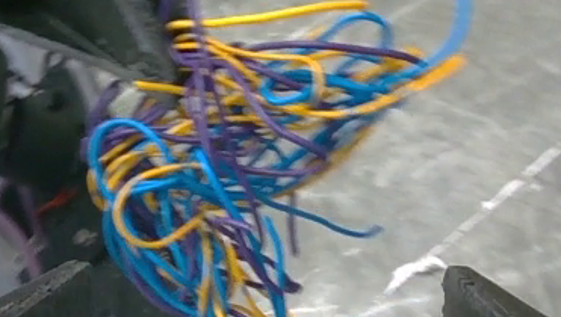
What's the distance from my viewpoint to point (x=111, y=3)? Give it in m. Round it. 0.18 m
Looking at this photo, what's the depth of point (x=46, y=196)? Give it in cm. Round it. 50 cm
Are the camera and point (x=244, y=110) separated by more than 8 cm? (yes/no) yes
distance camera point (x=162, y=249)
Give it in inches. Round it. 7 in
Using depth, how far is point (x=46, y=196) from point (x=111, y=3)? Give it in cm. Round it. 35 cm
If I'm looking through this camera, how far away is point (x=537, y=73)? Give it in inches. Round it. 13 in
